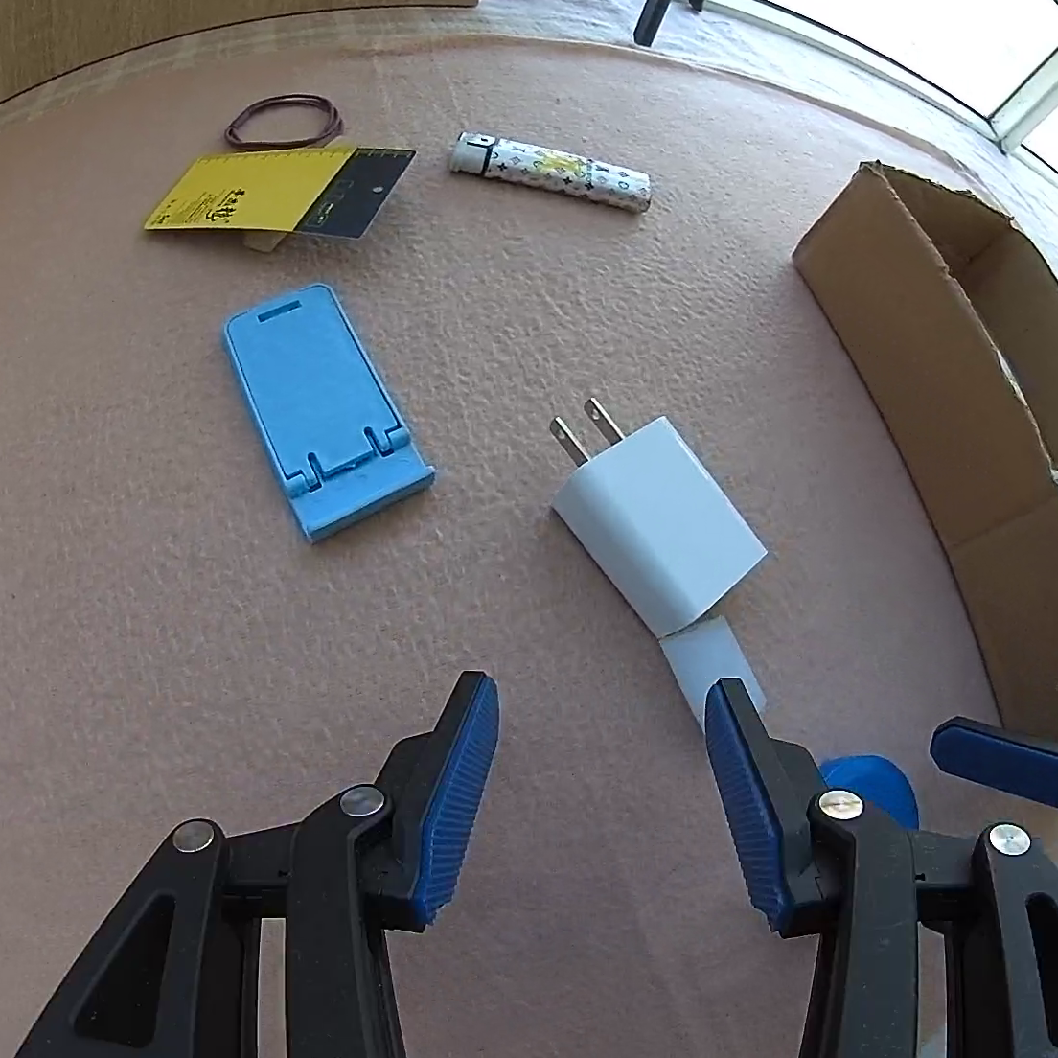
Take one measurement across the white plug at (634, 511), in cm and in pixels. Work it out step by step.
Physical size: about 3.7 cm
Edges: (587, 549), (699, 461)
Size in the image = sqrt((699 - 587)^2 + (549 - 461)^2) = 142 px
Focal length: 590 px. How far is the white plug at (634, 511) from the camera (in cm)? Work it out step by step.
Distance from the camera = focal length * physical size / size in the image = 590 * 3.7 / 142 = 15.4 cm
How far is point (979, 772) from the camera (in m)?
0.14
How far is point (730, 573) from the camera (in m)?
0.14
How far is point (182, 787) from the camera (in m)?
0.10
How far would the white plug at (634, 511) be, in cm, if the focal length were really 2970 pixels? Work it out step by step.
Distance from the camera = focal length * physical size / size in the image = 2970 * 3.7 / 142 = 77.4 cm
